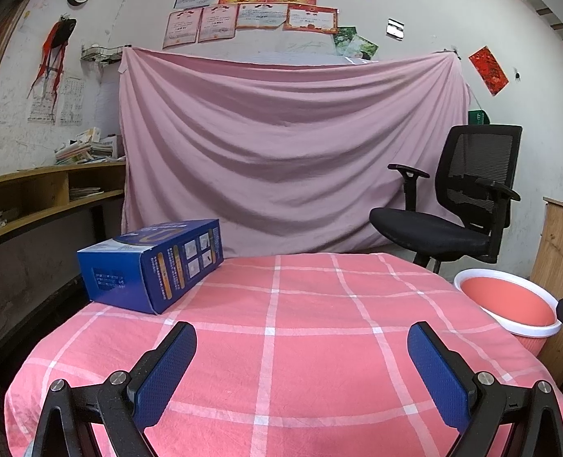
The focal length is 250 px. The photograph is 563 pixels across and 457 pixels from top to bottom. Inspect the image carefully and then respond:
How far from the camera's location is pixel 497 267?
1.345 metres

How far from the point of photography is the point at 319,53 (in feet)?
3.434

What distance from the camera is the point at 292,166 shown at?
3.667ft

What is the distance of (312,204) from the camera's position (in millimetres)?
1158

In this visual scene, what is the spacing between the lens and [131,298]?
0.788 ft

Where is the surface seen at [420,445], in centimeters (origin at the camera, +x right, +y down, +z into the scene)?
(8.4, 13.3, 9.2)

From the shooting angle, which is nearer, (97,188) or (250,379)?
(250,379)

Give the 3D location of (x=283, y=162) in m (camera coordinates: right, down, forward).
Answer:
(0.008, -0.299, 1.108)

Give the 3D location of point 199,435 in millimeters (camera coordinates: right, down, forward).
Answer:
(-55, 128, 112)

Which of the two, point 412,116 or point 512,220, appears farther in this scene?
point 512,220

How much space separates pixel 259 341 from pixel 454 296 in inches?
11.27

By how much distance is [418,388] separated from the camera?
14.2cm

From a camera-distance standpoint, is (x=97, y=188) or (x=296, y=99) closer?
(x=97, y=188)

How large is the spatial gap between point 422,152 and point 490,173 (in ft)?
1.386

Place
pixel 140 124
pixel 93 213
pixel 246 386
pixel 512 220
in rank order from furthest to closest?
pixel 512 220, pixel 93 213, pixel 140 124, pixel 246 386

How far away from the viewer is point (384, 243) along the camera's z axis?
3.967 feet

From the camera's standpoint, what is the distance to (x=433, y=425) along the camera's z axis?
104 mm

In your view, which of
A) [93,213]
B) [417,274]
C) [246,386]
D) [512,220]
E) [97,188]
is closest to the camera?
[246,386]

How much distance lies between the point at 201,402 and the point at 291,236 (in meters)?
1.049

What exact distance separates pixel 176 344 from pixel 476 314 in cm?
34.7

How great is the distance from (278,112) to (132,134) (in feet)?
2.305

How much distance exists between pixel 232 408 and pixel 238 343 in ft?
0.248

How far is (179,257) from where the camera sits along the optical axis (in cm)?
29.0
